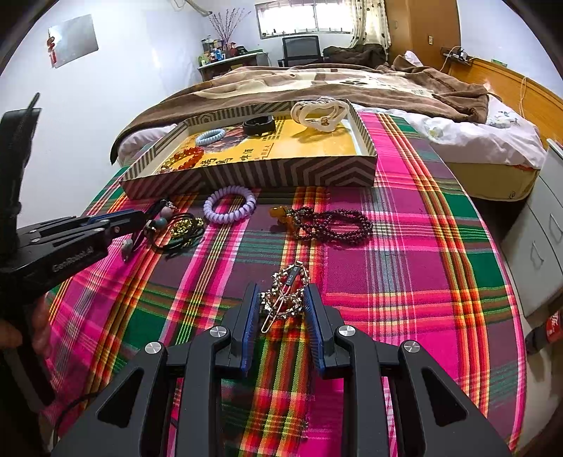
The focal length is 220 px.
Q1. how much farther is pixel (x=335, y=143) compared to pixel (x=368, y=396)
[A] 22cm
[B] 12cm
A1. A

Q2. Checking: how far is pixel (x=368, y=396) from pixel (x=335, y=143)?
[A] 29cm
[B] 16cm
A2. A

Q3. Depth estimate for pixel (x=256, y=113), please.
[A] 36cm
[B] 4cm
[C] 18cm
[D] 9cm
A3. A

